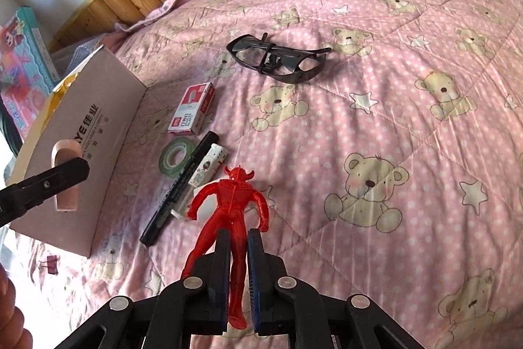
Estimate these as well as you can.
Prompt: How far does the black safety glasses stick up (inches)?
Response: Approximately 1 in

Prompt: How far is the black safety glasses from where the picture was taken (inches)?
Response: Approximately 9 in

